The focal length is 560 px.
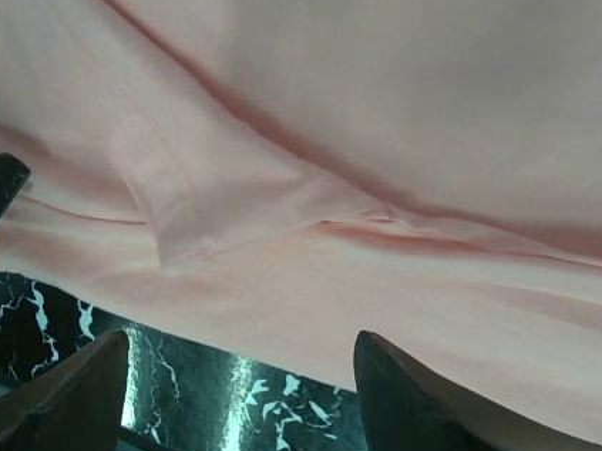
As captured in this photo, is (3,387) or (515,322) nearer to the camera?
(515,322)

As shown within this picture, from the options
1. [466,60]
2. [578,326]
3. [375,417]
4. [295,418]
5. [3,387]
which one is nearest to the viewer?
[375,417]

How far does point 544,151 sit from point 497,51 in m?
0.037

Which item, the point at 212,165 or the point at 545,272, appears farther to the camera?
the point at 212,165

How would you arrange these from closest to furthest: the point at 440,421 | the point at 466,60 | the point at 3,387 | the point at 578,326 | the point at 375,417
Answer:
the point at 440,421 < the point at 375,417 < the point at 466,60 < the point at 578,326 < the point at 3,387

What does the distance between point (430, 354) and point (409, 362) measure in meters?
0.131

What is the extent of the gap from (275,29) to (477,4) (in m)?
0.068

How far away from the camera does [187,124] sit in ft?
0.758

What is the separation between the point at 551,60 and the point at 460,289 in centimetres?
8.8

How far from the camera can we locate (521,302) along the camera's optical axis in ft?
0.725

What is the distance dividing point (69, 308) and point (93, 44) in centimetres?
15.2

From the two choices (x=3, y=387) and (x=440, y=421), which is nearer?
(x=440, y=421)

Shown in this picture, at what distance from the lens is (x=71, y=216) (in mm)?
274

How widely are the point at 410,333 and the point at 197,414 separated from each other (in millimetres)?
142

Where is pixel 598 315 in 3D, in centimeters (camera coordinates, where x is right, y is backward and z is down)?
(11.0, -21.4, 3.4)

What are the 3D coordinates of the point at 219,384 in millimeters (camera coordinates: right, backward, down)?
(-44, -294, 86)

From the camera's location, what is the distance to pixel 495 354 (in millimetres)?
233

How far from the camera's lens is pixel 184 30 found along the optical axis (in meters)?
0.217

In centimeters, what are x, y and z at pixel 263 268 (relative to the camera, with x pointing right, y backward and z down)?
(-1.7, -25.2, 2.0)

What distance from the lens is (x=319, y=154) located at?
0.730 ft

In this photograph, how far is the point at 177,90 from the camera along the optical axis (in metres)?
0.227

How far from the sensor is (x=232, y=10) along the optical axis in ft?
0.683

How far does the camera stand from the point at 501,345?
231 mm
